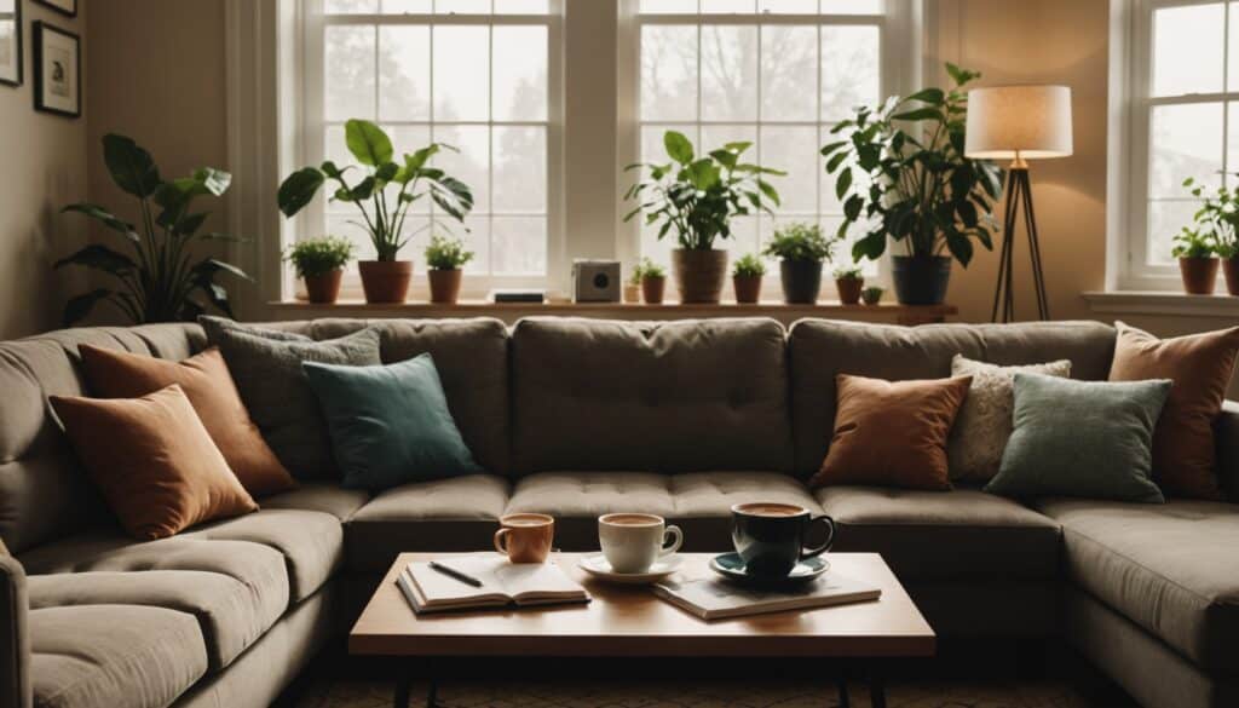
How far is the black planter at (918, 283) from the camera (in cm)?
464.8
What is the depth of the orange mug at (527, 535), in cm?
222.1
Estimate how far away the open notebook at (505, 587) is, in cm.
206.8
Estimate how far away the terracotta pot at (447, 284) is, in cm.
471.5
